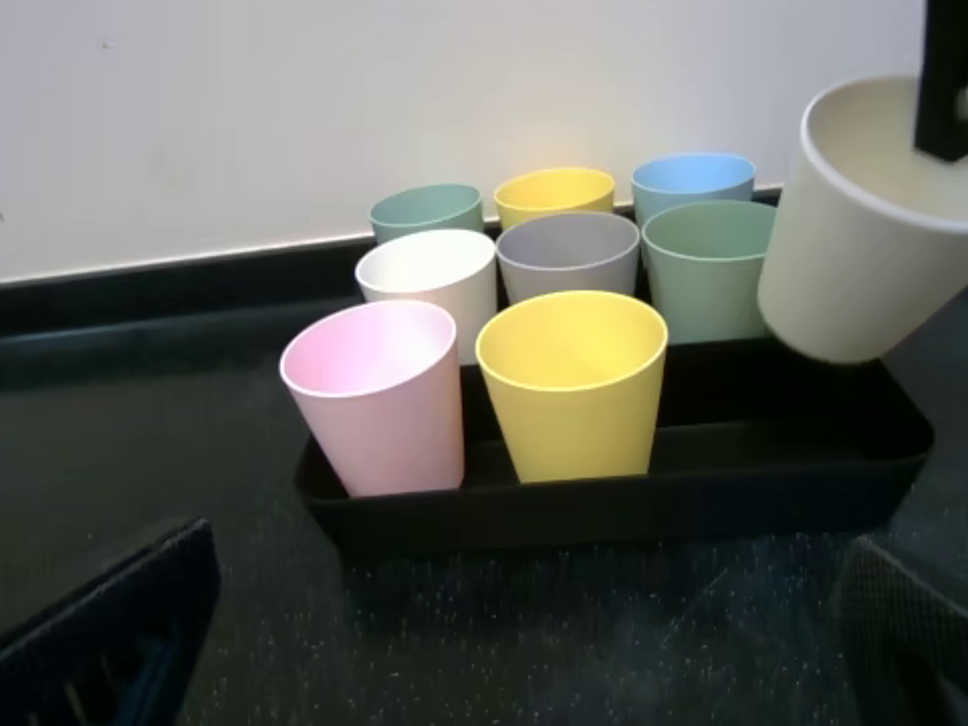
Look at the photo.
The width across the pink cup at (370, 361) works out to 6.5 cm.
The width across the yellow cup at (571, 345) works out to 6.5 cm.
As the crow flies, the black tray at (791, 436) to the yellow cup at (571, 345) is 12.2 cm.
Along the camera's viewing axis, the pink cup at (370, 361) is 29.5 cm out.
